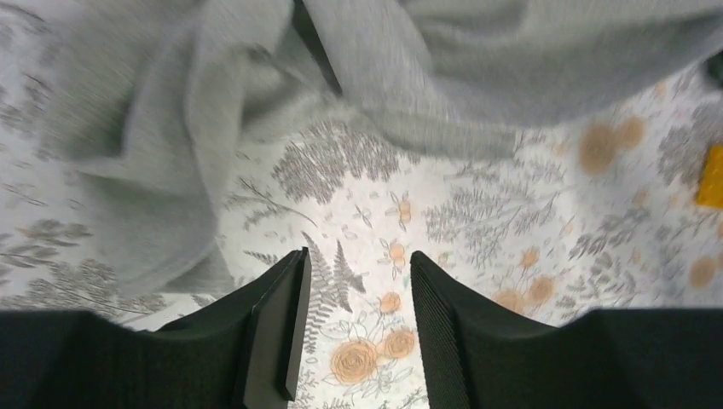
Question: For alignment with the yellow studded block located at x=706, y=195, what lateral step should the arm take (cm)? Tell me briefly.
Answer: Something like 36.1 centimeters to the right.

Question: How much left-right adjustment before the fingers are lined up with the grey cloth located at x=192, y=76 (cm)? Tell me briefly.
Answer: For the grey cloth located at x=192, y=76: 7.7 centimeters to the left.

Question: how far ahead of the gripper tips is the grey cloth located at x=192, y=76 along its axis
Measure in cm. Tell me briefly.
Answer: I'd say 7.3 centimeters.

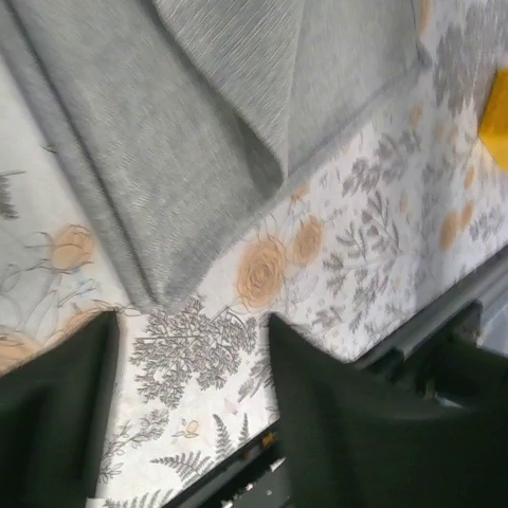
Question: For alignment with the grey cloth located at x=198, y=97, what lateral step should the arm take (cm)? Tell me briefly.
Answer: Something like 0.3 centimeters to the right.

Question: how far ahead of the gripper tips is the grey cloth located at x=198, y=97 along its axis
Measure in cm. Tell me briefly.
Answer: I'd say 9.7 centimeters.

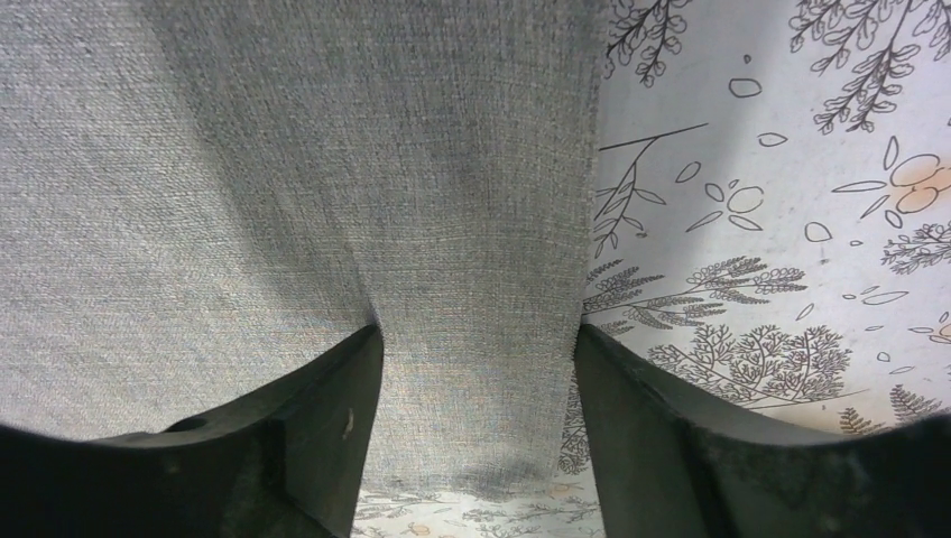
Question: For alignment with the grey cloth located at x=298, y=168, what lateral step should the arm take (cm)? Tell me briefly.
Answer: Something like 4.0 centimeters to the left.

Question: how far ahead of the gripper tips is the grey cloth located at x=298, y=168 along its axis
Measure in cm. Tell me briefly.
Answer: I'd say 0.7 centimeters.

